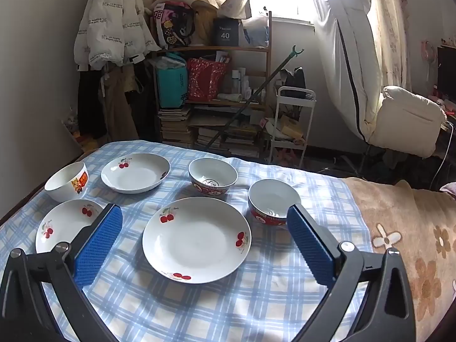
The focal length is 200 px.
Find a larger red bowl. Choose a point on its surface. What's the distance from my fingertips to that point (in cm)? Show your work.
Where the fingertips would meet: at (206, 203), depth ≈ 12.9 cm
Larger red bowl: at (212, 176), depth ≈ 48.1 cm
Ahead = object depth - fingertip depth = 48.1 - 12.9 = 35.2 cm
Right of the fingertips ≈ 1.9 cm
Down from the fingertips ≈ 3.2 cm
Total distance = √(ahead² + right² + down²) = √(35.2² + 1.9² + 3.2²) = 35.4 cm
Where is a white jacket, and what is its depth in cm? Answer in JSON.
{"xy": [111, 22], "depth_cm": 72.2}
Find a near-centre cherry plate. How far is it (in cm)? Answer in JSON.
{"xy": [197, 240], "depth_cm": 33.1}
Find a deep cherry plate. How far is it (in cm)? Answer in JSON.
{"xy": [135, 173], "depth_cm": 51.1}
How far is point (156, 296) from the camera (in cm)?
22.9
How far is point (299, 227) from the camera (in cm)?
8.5
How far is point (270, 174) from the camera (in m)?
0.50
